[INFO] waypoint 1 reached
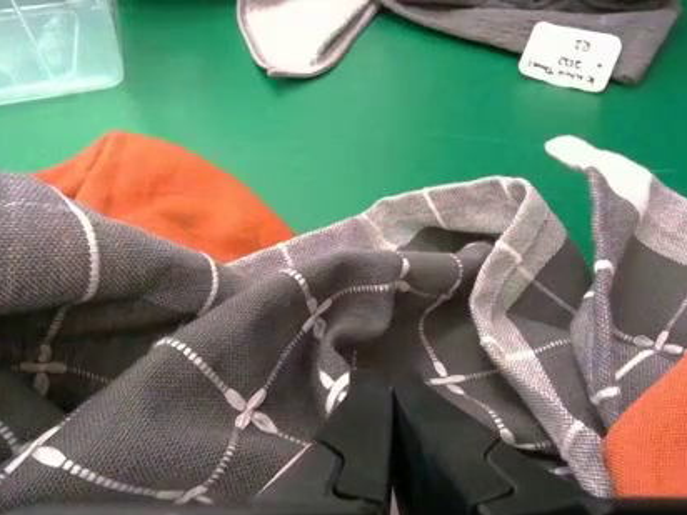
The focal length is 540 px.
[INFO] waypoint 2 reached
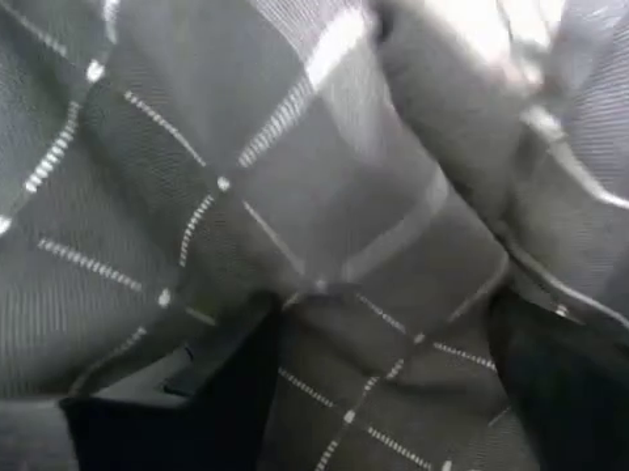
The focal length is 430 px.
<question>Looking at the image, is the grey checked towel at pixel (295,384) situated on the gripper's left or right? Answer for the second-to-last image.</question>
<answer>left</answer>
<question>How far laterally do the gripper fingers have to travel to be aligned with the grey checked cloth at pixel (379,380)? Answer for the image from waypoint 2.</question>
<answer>left by 0.1 centimeters</answer>
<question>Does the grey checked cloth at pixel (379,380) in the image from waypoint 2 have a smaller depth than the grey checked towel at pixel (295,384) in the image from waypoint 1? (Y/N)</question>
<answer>Y</answer>
